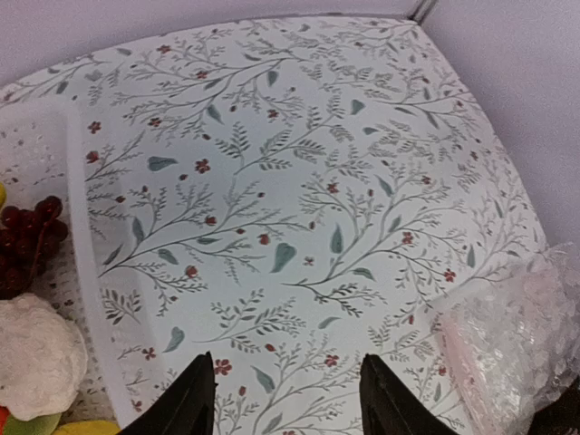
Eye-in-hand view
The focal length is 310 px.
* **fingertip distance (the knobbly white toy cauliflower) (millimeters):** 202
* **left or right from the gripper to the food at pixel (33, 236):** left
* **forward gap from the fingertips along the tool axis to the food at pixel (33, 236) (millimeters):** 105
